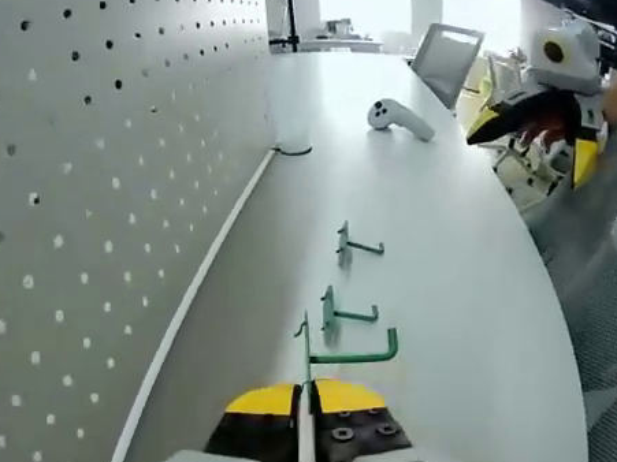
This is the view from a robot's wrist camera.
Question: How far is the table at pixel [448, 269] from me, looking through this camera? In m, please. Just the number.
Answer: 0.247

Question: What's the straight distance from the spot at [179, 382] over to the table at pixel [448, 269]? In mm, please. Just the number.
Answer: 247

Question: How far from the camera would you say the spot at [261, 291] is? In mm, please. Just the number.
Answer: 237

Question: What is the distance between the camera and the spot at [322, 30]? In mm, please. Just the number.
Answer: 3219

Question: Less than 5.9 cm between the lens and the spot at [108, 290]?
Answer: No.

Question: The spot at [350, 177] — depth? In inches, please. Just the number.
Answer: 14.7

